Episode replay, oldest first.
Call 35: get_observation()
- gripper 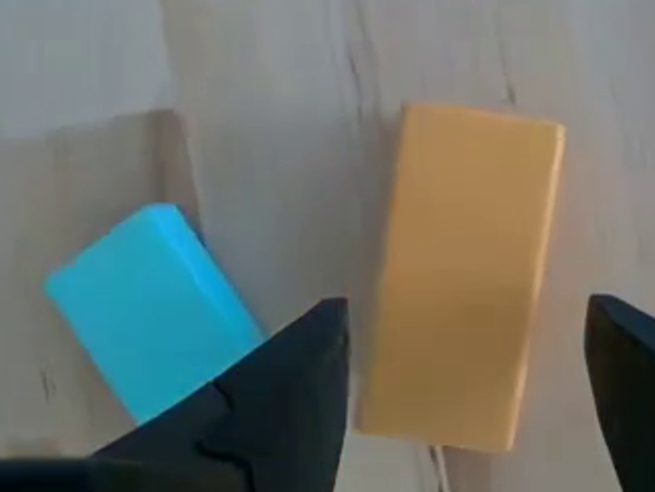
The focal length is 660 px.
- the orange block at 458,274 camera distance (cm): 11.3
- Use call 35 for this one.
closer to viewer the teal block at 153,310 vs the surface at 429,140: surface at 429,140
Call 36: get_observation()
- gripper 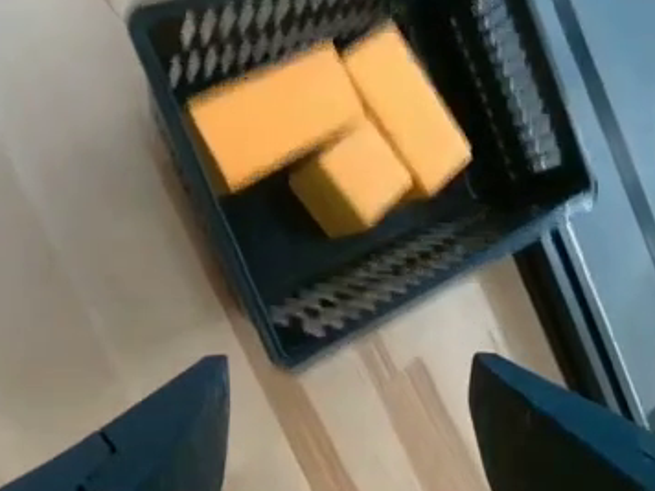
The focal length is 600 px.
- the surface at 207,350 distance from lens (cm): 21.7
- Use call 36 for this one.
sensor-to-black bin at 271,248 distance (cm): 23.3
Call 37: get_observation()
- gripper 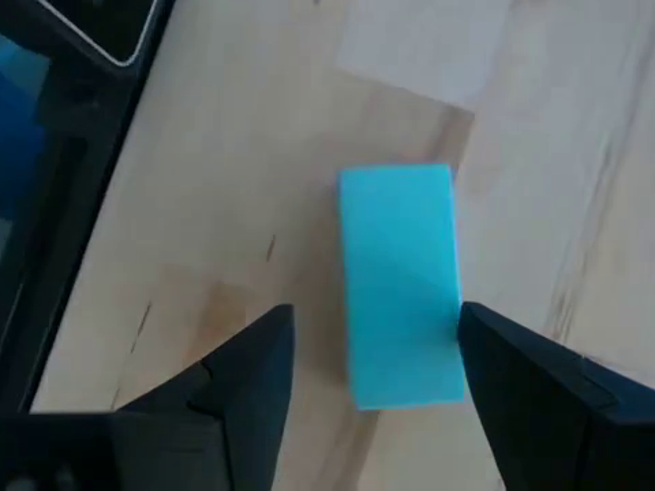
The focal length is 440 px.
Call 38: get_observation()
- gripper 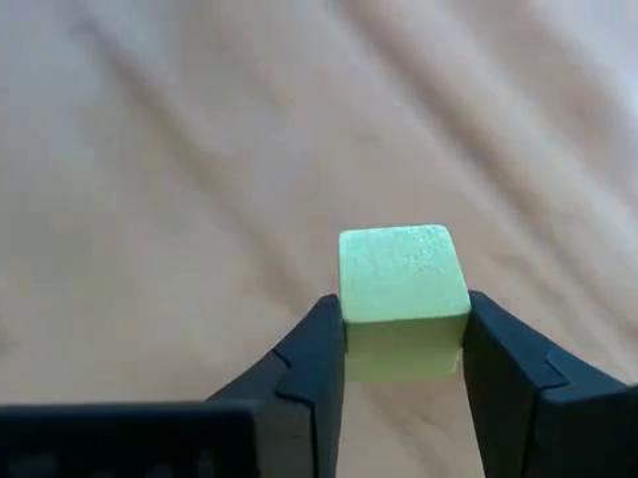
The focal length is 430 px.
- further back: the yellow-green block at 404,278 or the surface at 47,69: surface at 47,69
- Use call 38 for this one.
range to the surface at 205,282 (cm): 16.9
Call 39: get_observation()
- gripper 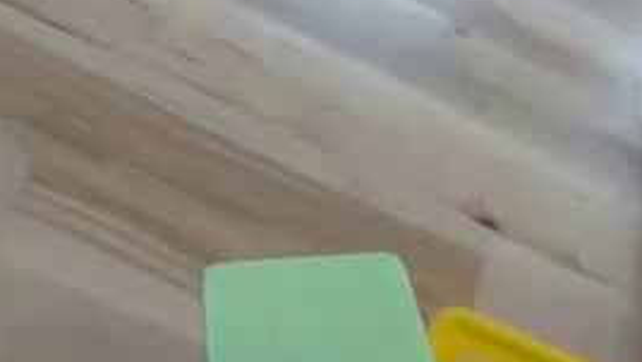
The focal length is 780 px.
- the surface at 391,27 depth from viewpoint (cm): 34.6
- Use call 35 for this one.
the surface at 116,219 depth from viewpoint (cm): 15.6
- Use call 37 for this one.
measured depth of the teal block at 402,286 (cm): 11.0
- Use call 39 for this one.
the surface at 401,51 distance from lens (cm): 34.2
